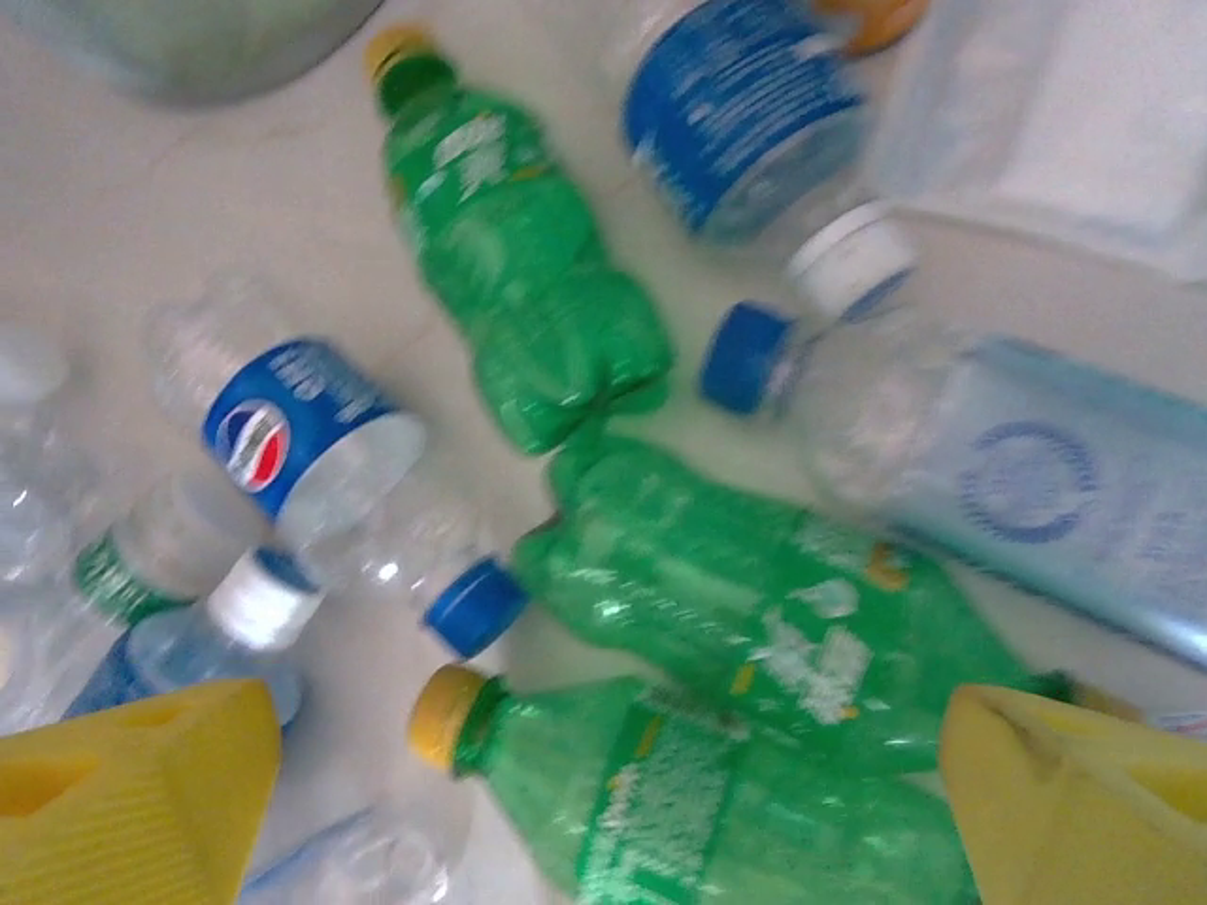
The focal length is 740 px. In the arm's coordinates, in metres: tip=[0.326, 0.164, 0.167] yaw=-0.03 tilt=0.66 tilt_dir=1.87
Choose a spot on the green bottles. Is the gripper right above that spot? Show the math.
Green bottles: pixel (753, 625)
Spot straight below the gripper: (701, 646)
Error right in the picture ≈ 0.013 m
Error up in the picture ≈ 0.005 m
Picture right, in the arm's axes = (cos(yaw), sin(yaw)) = (cos(-0.03), sin(-0.03)) = (1.000, -0.030)
Picture up, in the arm's axes = (-sin(yaw), cos(yaw)) = (0.030, 1.000)
Move = error right × picture right + error up × picture up = 0.013 × (1.000, -0.030) + 0.005 × (0.030, 1.000) = (0.013, 0.005) m
New position = tip + move = (0.326, 0.164) + (0.013, 0.005) = (0.339, 0.169) m
Distance to move = √(0.013² + 0.005²) = 0.014 m
Lined up (within 0.02 m)? 0.014 < 0.02, so yes
